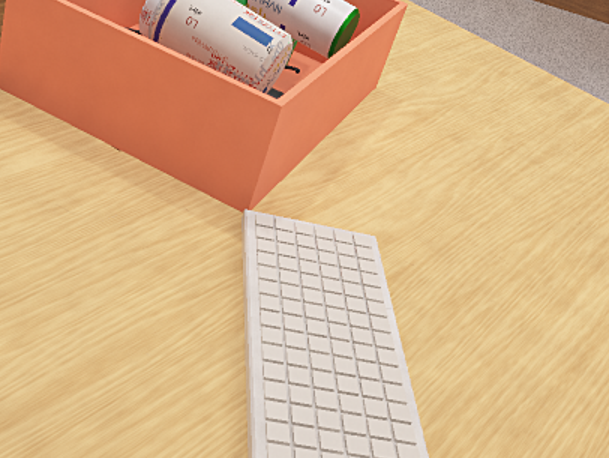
From the viewpoint of this photo, the jar at pixel (215, 30) is 84.3 cm away.
From the viewpoint of this photo, the can at pixel (302, 9) is 99.0 cm away.
From the viewpoint of this photo, pixel (368, 313) is 75.2 cm away.
From the viewpoint of this photo, the keyboard at pixel (327, 370) is 67.7 cm away.
From the viewpoint of this photo, pixel (105, 8) is 100.8 cm away.
From the viewpoint of this photo, pixel (35, 74) is 86.2 cm away.
